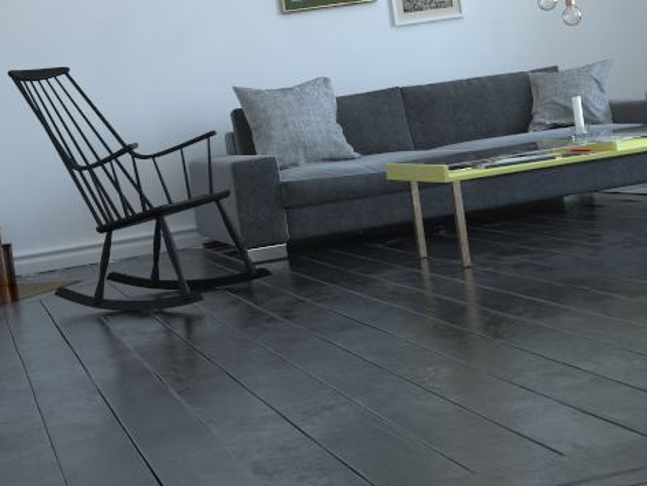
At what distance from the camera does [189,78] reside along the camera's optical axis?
6586 millimetres

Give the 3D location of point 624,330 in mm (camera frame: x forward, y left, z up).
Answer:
(3264, -770, -220)

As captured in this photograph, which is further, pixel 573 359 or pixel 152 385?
pixel 152 385

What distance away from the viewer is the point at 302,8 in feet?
22.1

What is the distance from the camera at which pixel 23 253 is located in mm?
6360

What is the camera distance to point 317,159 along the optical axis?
20.0 ft

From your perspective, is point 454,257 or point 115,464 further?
point 454,257

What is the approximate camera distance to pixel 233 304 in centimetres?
450

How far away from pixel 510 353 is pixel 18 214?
12.6 feet

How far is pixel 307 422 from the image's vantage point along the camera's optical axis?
271 cm

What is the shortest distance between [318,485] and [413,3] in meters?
5.05

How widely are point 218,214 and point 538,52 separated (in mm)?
2390

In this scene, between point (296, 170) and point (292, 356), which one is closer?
point (292, 356)

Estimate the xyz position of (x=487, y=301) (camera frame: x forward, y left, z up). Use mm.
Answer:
(3912, -508, -179)

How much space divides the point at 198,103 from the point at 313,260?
1567 millimetres

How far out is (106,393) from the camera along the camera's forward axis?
10.6 feet

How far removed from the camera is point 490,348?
3.24 metres

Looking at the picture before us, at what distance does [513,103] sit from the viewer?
22.0 ft

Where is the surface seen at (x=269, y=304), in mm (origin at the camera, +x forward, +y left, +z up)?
(4396, 199, -219)

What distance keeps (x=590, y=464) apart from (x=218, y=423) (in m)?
0.92

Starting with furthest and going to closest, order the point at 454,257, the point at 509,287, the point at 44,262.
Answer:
the point at 44,262, the point at 454,257, the point at 509,287

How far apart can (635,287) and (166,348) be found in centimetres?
145

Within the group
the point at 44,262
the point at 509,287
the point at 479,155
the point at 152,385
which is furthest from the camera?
the point at 479,155
